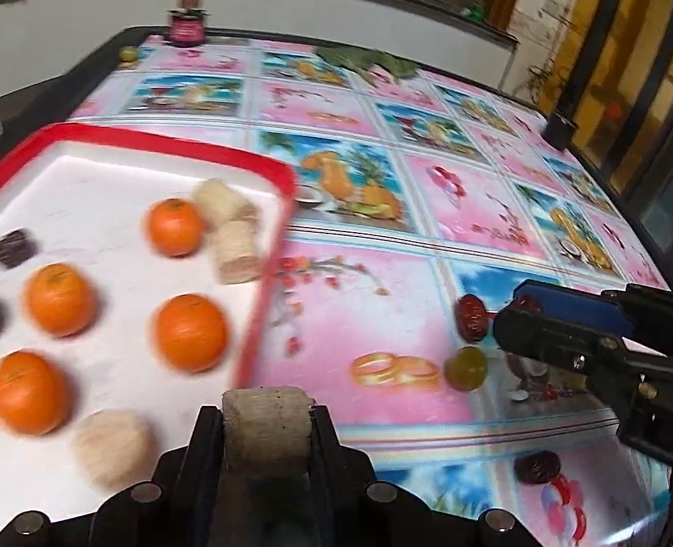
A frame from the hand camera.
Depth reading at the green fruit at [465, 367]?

approx. 20.3 cm

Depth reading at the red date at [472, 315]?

approx. 23.6 cm

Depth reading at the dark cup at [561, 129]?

approx. 60.4 cm

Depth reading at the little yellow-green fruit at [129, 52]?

approx. 43.9 cm

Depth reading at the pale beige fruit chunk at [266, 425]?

approx. 10.4 cm

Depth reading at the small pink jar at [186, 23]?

approx. 49.5 cm

